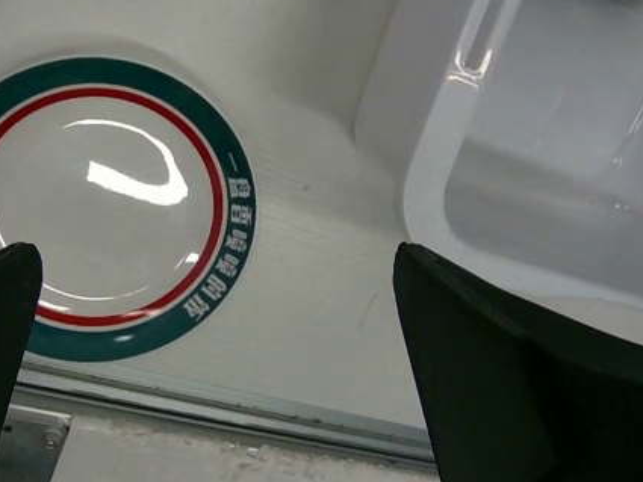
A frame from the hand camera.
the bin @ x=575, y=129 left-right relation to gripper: right
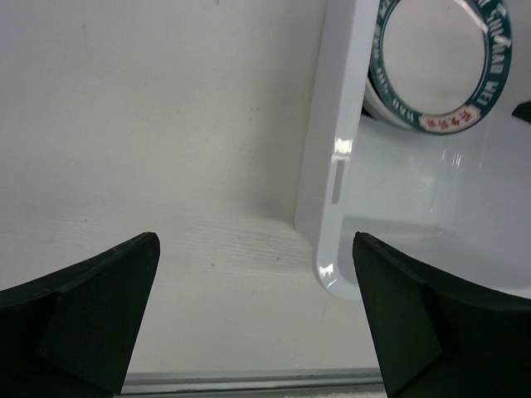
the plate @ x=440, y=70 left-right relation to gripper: right
